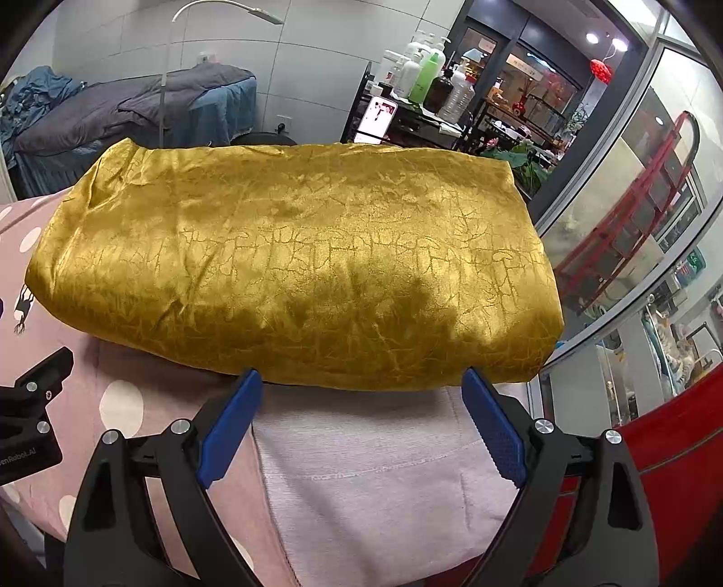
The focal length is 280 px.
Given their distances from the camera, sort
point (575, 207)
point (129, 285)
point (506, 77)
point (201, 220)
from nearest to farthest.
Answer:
point (129, 285) → point (201, 220) → point (575, 207) → point (506, 77)

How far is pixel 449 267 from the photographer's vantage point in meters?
0.184

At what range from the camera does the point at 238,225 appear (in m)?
0.188

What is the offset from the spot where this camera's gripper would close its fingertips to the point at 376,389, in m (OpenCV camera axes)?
(0.010, 0.035, 0.066)

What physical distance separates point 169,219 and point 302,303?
14.7 cm

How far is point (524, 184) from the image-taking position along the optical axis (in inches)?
74.04

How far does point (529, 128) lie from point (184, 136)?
4.097 m

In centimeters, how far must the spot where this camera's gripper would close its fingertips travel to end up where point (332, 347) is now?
5.0

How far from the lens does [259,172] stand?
9.14 inches

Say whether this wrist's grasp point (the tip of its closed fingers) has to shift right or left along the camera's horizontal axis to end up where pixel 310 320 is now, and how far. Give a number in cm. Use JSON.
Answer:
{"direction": "left", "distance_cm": 3.3}

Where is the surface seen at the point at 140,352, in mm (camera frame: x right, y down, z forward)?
(-268, 74, 251)

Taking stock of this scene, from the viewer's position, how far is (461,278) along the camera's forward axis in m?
0.184

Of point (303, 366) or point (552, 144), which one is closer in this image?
point (303, 366)

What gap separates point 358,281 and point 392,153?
159 millimetres

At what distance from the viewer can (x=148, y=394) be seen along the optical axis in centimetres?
22.9

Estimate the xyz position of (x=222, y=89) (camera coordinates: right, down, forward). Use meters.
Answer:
(-0.522, -0.762, 0.732)

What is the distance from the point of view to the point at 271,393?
25.7 centimetres

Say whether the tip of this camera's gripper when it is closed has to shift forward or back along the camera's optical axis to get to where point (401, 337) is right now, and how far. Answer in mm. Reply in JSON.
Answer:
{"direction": "forward", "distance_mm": 47}

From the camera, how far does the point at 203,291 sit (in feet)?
0.542

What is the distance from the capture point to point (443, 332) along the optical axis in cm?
17.4

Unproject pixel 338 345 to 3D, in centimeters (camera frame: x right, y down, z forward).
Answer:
(-1.5, 3.4, 17.5)

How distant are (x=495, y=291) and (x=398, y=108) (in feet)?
2.323

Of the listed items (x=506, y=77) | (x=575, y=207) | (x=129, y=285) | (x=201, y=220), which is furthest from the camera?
(x=506, y=77)

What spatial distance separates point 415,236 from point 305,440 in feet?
0.678

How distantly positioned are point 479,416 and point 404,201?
0.546 ft

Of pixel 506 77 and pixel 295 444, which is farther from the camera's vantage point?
pixel 506 77

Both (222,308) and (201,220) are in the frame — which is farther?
(201,220)
